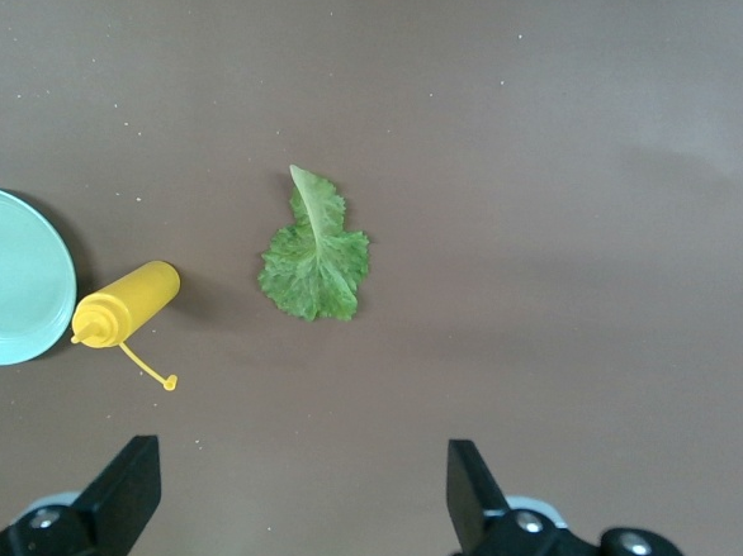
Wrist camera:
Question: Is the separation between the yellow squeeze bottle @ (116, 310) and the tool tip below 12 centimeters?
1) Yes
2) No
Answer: 2

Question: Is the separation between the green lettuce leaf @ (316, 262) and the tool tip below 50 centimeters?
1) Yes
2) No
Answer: 1

